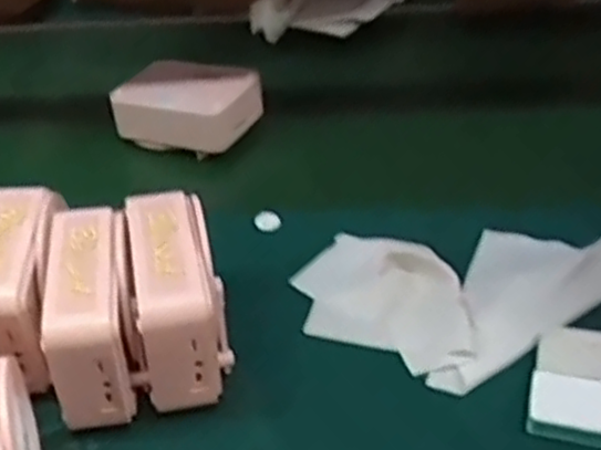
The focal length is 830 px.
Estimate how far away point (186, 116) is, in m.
0.780
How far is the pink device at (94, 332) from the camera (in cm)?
56.0
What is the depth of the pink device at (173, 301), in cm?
56.3
